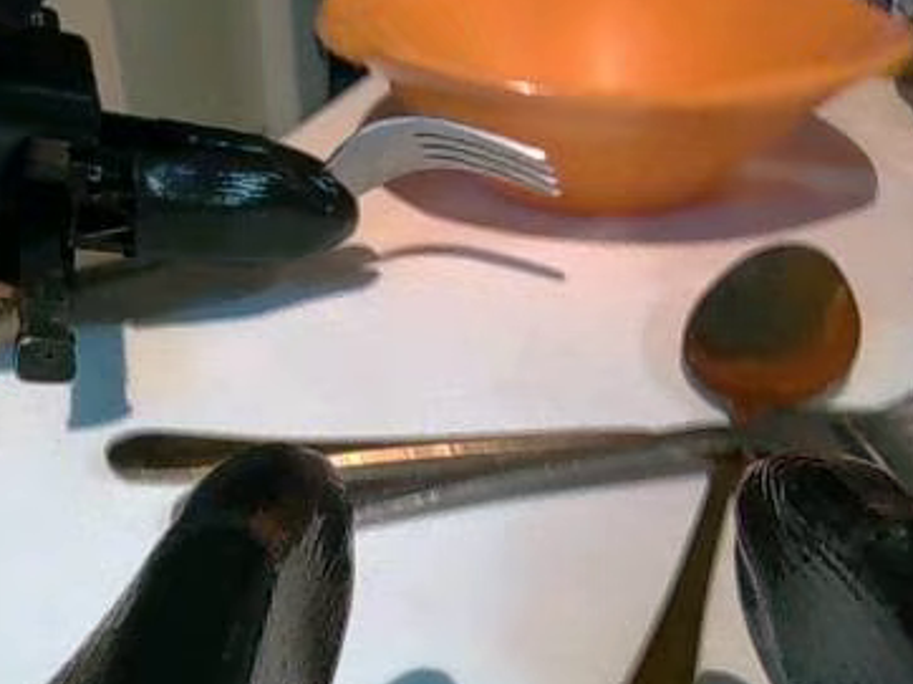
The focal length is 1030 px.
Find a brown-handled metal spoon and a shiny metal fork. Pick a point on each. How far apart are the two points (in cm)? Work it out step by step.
Brown-handled metal spoon: pixel (707, 506), depth ~ 20.2 cm
Shiny metal fork: pixel (442, 150), depth ~ 26.8 cm
Gap across the image ~ 10.2 cm
Depth gap = 26.8 - 20.2 = 6.6 cm
Total distance = sqrt(gap across the image**2 + depth gap**2) = sqrt(10.2**2 + 6.6**2) = 12.1 cm
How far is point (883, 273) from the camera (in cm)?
29.5
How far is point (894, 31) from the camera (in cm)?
30.3
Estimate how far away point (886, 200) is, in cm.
33.8
